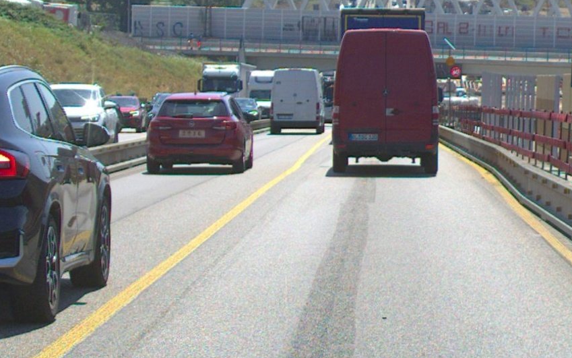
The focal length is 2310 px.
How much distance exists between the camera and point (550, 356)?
13184 millimetres

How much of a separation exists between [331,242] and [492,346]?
30.3ft

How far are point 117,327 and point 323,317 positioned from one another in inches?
57.7

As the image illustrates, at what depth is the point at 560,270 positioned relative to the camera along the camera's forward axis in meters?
19.6

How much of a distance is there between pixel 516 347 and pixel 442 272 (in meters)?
5.59

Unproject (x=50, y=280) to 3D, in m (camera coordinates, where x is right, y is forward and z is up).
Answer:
(-1.41, 14.01, -0.60)

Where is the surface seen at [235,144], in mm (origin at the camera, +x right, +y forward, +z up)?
(-899, 41112, 608)

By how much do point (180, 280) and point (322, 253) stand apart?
3.48 meters

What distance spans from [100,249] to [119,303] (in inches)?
18.8

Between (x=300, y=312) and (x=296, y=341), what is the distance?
1.85 m

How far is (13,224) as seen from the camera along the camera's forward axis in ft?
43.4

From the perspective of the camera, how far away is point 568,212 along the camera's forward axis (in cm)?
2638

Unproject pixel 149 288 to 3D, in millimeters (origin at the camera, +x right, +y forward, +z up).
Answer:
(-1018, 17291, -809)

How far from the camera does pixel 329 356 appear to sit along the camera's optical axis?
13079 millimetres

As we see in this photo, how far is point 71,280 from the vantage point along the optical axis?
14969 millimetres

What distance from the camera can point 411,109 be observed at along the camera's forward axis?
135 ft

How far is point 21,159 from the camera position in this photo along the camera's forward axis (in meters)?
13.5

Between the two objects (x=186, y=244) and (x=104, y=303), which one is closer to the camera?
(x=104, y=303)

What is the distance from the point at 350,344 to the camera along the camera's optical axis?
13.7 meters
